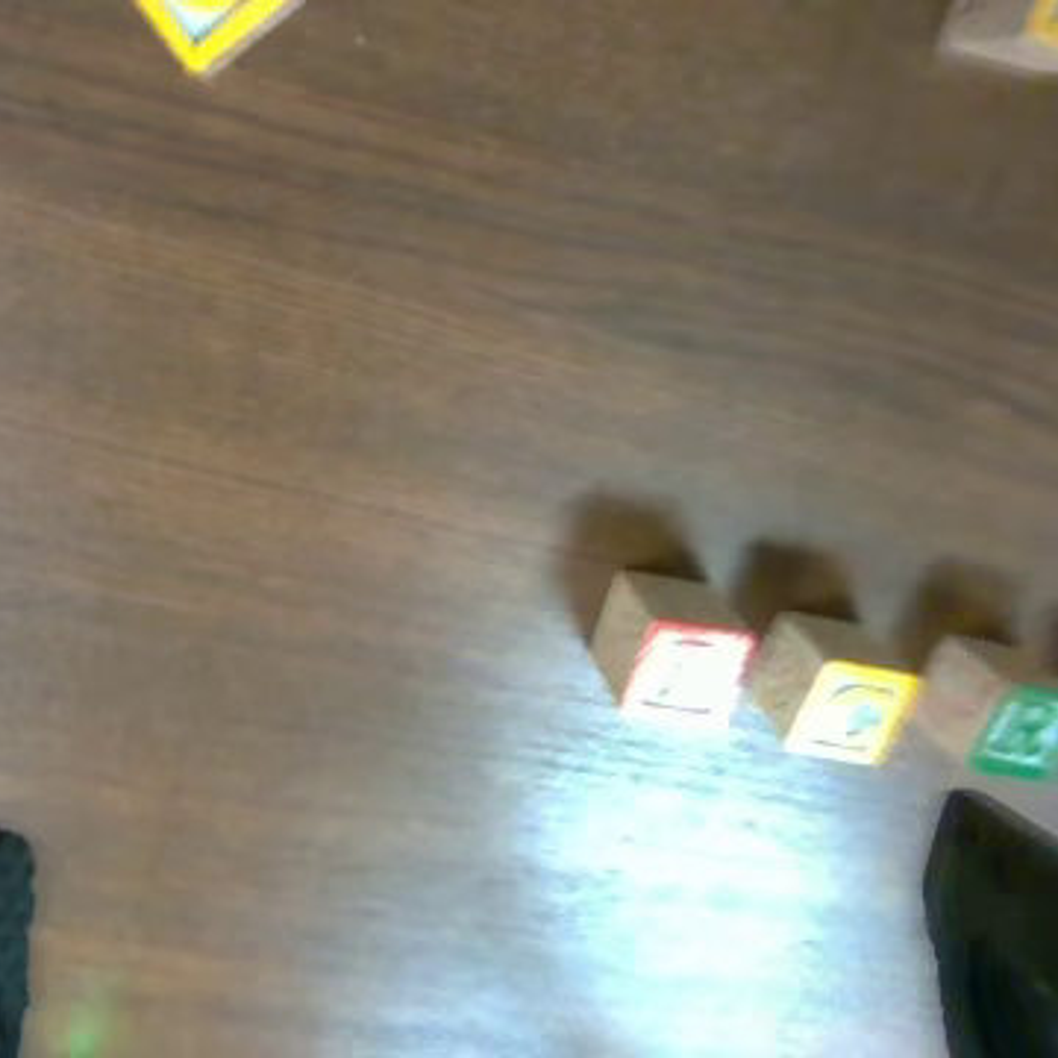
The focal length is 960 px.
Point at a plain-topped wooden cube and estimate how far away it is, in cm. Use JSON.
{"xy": [997, 709], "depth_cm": 27.3}
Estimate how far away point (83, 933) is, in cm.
29.6
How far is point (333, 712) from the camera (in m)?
0.277
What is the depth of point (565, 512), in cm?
26.2
